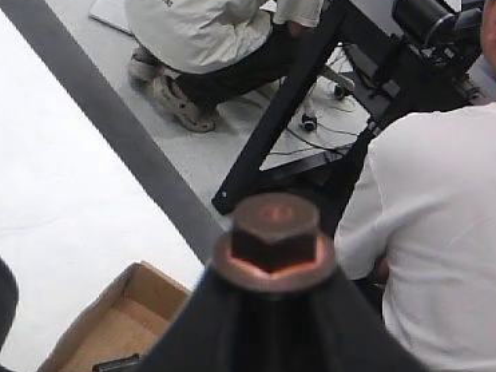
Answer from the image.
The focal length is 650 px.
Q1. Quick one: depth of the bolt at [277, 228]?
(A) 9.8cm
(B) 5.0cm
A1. A

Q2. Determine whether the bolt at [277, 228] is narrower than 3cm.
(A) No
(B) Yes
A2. B

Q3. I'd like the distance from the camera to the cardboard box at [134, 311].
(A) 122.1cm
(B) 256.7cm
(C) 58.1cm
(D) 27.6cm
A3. C

